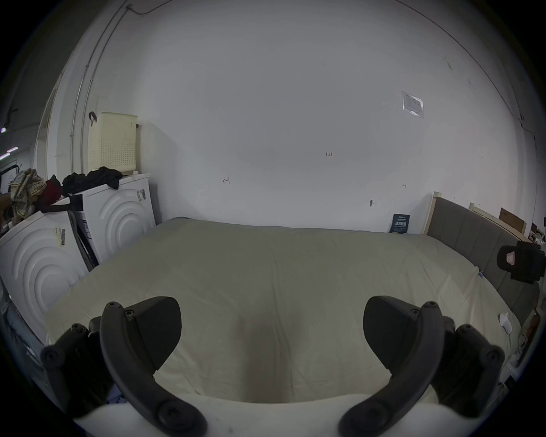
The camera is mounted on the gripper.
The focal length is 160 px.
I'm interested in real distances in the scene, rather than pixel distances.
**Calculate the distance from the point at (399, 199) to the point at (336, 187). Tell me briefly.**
51.7 cm or so.

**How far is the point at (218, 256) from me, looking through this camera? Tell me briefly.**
The point at (218, 256) sits about 64.7 cm away.

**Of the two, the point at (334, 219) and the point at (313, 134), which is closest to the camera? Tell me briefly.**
It's the point at (313, 134).

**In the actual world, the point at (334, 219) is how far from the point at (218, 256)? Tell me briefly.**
It comes to 76.1 cm.

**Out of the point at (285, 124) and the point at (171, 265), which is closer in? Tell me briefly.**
The point at (171, 265).

